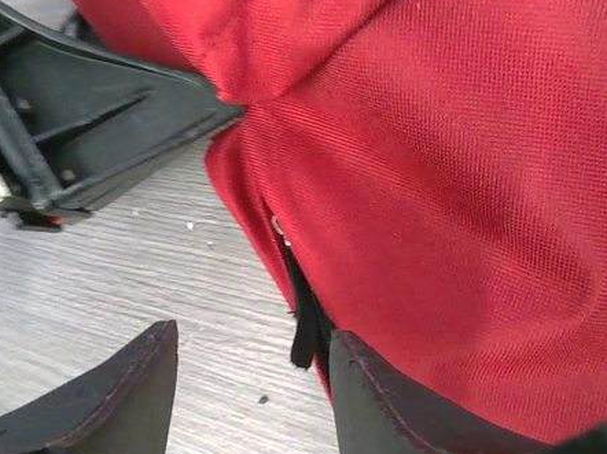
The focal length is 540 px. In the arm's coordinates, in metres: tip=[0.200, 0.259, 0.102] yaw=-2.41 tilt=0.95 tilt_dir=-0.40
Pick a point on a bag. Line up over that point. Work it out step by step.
Bag: at (479, 152)
Going straight down, the gripper lands at: (338, 316)
Offset right in the image: about 0.053 m
Offset up in the image: about 0.053 m
Image right, in the arm's axes = (cos(yaw), sin(yaw)) = (cos(-2.41), sin(-2.41)) = (-0.744, -0.668)
Image up, in the arm's axes = (-sin(yaw), cos(yaw)) = (0.668, -0.744)
Move = offset right * image right + offset up * image up = 0.053 * (-0.744, -0.668) + 0.053 * (0.668, -0.744) = (-0.004, -0.075) m
New position = tip + move = (0.200, 0.259) + (-0.004, -0.075) = (0.196, 0.184) m
Distance to move = sqrt((-0.004)^2 + (-0.075)^2) = 0.075 m
Lined up already (within 0.02 m)? 0.075 >= 0.02, so no
